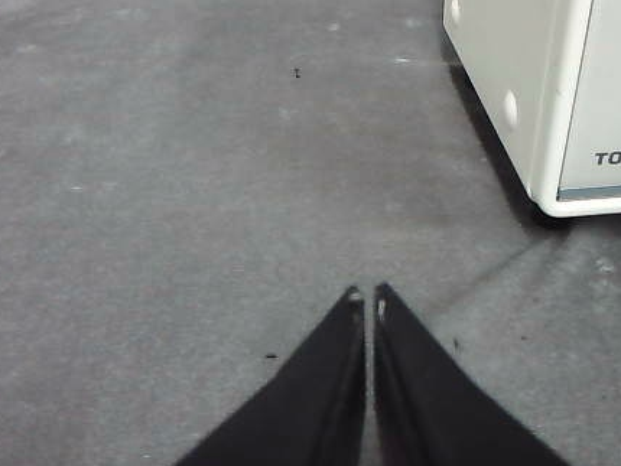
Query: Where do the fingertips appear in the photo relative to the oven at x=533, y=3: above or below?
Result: below
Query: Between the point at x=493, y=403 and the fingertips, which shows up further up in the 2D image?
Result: the fingertips
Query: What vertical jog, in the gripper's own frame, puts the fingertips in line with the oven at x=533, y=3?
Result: up 0.033 m
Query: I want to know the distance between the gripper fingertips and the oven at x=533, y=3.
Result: around 0.175 m
